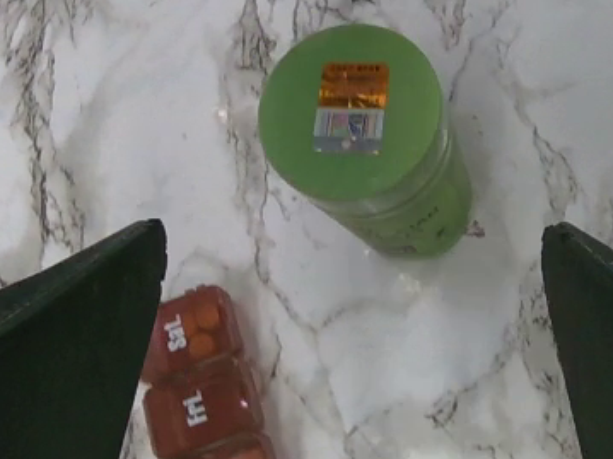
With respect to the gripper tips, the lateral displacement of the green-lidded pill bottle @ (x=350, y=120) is 0.1 centimeters left.
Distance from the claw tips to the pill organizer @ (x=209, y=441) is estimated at 13.3 centimeters.
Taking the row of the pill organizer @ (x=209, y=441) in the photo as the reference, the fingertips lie above it.
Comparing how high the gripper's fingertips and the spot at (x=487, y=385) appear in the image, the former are higher.
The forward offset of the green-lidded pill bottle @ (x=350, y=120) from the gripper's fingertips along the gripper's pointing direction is 3.7 centimeters.
